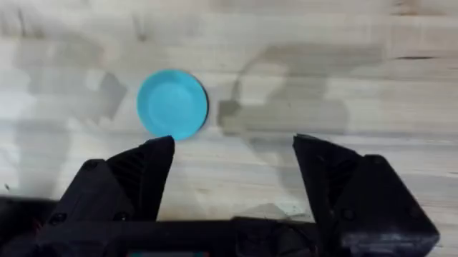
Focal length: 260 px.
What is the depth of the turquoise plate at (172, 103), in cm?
42.8
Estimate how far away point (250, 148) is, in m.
0.426
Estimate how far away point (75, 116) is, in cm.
44.3
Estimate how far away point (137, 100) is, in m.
0.421
